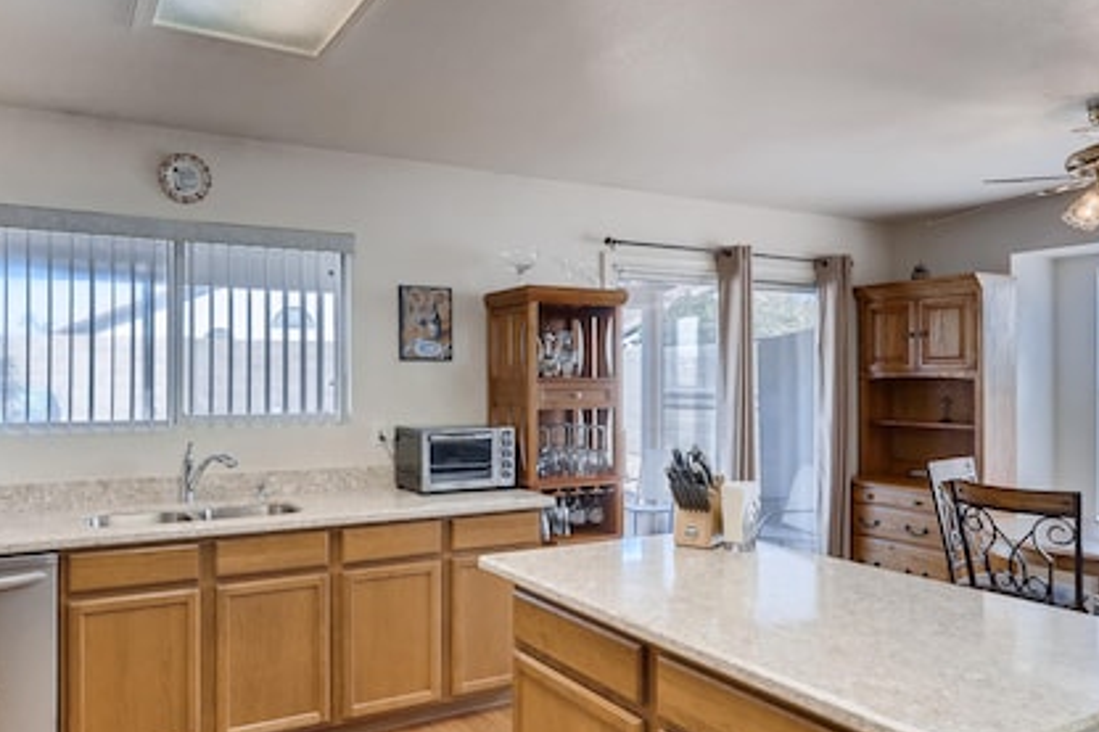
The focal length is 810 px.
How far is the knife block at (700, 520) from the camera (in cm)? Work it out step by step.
Edges: (710, 490), (710, 548)
Physical size ≈ 17.2 cm
Apparent size = 548 − 490 = 58 px
Depth = focal length × physical size ÷ apparent size = 810 × 17.2 ÷ 58 = 240.2 cm
